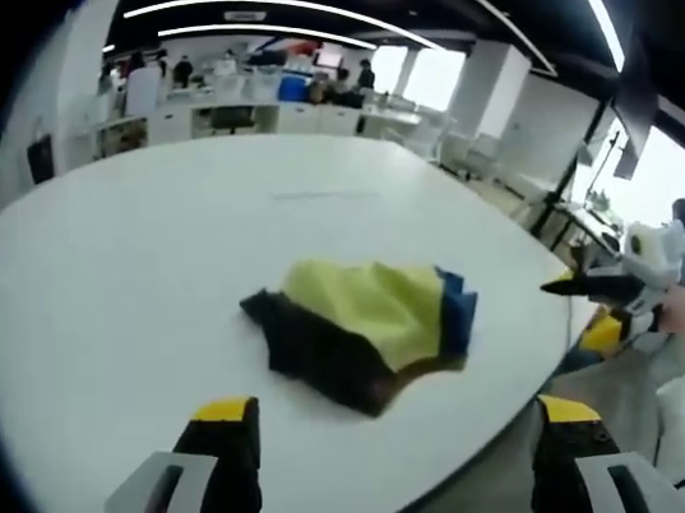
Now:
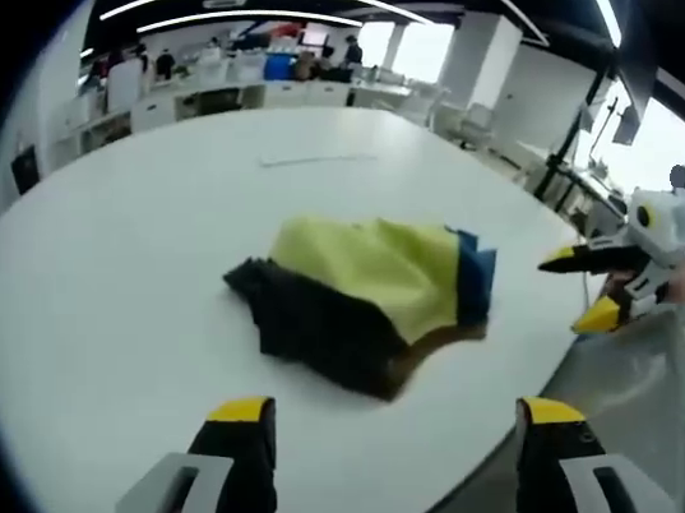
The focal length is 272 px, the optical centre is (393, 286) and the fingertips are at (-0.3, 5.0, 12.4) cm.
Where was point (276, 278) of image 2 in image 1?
[287, 311]
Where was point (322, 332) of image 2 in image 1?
[322, 357]
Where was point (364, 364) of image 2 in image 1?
[354, 386]
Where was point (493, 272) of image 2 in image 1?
[473, 312]
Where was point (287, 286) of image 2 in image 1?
[296, 319]
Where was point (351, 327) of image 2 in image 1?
[345, 355]
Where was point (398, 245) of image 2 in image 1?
[390, 287]
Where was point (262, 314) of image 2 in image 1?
[272, 338]
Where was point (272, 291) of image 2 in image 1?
[283, 322]
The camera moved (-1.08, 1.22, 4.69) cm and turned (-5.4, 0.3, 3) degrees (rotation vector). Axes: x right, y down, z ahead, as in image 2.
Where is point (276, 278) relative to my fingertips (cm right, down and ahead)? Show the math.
Same point in image 1: (287, 311)
Lens distortion: too large to triangulate
Depth by eye ~ 19.4 cm
Right of the camera ~ -9.0 cm
Down from the camera ~ -0.6 cm
Offset = (right, down, depth) - fingertips = (-9.0, -0.6, 19.4) - (-0.3, 5.0, 12.4) = (-8.7, -5.6, 7.0) cm
Is that point where the fingertips would close? no
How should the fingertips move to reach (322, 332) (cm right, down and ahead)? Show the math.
Same point in image 1: (322, 357)
Lens distortion: small
Without the rotation = (322, 357) rotated by (5.4, -0.3, -3) degrees = (325, 334)
Disparity in x = 325 - 322 = 3 px, too small to triangulate
Depth by eye ~ 20.0 cm
Right of the camera ~ -5.4 cm
Down from the camera ~ 3.5 cm
Offset = (right, down, depth) - fingertips = (-5.4, 3.5, 20.0) - (-0.3, 5.0, 12.4) = (-5.1, -1.5, 7.6) cm
Is that point where the fingertips would close? no
